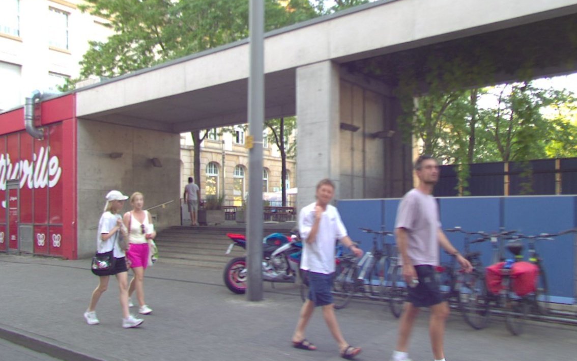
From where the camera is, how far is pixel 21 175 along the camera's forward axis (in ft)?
57.6

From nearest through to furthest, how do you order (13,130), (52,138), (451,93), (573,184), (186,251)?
1. (451,93)
2. (573,184)
3. (186,251)
4. (52,138)
5. (13,130)

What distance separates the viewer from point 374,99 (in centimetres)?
1217

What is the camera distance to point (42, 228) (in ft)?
54.1

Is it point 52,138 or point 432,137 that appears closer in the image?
point 432,137

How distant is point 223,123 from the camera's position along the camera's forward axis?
1651cm

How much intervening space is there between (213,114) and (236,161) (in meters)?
33.4

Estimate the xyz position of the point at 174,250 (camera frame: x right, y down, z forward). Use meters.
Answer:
(-3.30, 1.97, 14.65)

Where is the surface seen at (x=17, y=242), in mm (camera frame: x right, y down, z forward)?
(-9423, 2089, 17523)

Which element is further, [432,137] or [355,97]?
[355,97]

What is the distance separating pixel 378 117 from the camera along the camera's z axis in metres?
12.3

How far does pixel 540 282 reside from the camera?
5598mm

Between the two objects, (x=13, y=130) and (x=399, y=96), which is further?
(x=13, y=130)

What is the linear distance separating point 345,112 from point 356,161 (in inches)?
43.7

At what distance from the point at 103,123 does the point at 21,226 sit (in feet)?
16.1

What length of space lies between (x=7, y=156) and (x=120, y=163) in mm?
5071

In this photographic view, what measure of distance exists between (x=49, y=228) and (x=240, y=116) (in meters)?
7.07

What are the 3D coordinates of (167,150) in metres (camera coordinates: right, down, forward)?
(-4.25, -1.02, 17.92)

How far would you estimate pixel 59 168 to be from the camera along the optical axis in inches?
628

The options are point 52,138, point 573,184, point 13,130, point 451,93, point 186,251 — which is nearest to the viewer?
point 451,93

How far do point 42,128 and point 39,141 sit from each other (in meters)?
0.51

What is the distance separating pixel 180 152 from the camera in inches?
725

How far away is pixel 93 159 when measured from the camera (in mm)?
15681
